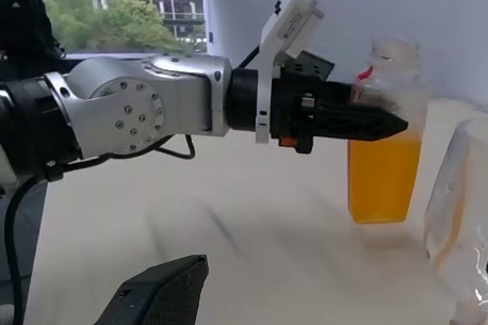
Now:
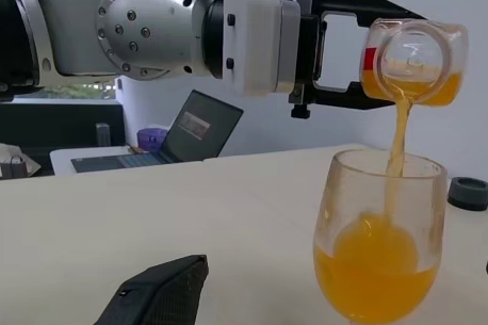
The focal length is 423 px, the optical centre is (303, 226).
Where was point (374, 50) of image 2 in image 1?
moved
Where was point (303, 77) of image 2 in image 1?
moved
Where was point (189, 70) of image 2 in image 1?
moved
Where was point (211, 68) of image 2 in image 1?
moved
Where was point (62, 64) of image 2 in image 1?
moved
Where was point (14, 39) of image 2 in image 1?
moved
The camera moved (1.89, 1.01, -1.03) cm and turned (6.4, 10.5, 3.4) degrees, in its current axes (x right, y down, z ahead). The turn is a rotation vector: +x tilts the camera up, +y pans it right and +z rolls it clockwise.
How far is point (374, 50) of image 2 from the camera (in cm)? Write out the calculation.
Same point in image 1: it moved, so can't triangulate
Estimated depth: about 24.3 cm
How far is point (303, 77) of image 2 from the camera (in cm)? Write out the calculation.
Same point in image 1: it moved, so can't triangulate
Estimated depth: about 25.4 cm
